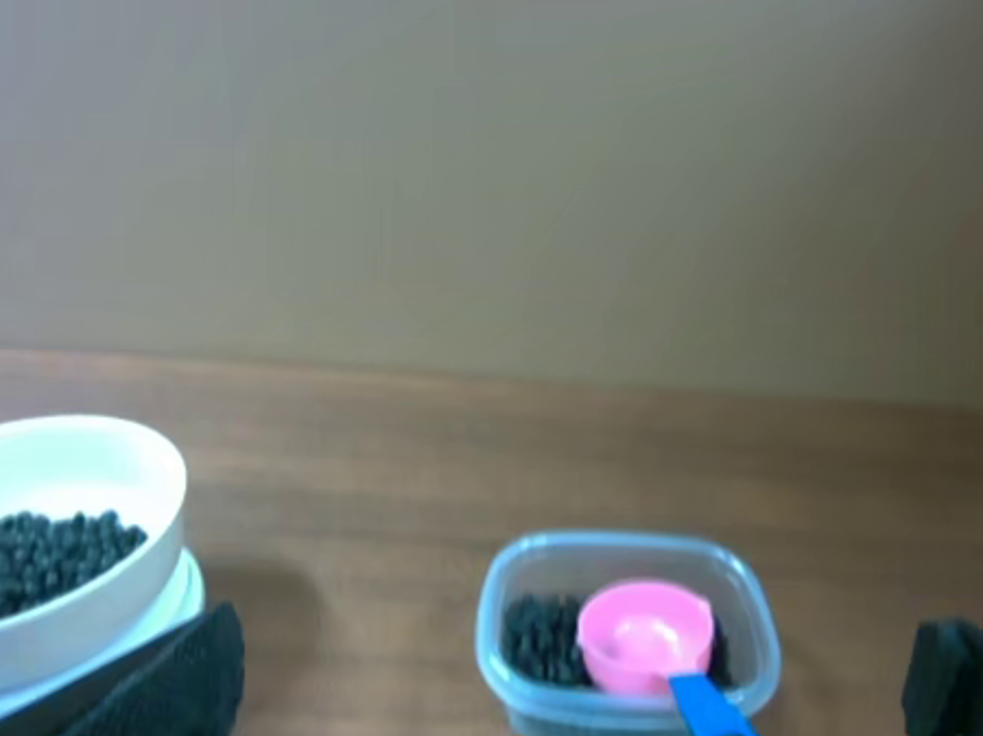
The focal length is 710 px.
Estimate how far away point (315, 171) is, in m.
0.604
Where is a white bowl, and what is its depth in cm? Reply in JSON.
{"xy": [62, 466], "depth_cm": 43.2}
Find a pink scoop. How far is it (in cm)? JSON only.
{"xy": [645, 632], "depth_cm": 40.9}
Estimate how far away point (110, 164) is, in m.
0.593
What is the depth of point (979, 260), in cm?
67.7
